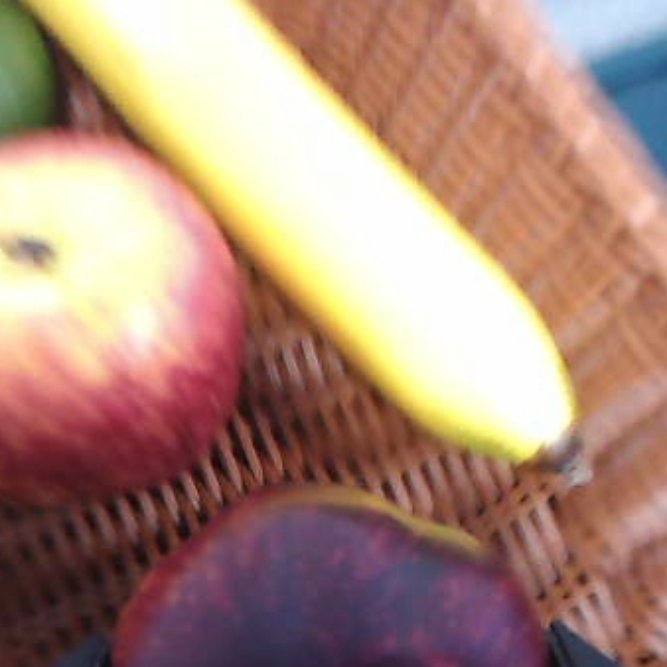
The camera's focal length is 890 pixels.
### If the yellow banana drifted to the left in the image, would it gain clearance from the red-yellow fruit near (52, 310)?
No

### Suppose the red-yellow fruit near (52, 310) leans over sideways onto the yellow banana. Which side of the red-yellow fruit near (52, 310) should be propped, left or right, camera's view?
Right

